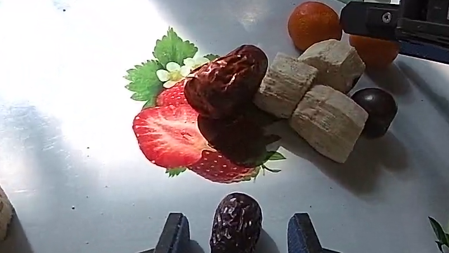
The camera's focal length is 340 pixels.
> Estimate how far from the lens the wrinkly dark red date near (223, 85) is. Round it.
14 cm
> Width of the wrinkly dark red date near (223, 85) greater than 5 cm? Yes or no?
No
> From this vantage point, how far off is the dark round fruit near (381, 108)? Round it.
16 cm
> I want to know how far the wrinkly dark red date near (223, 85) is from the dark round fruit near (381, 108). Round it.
8 cm
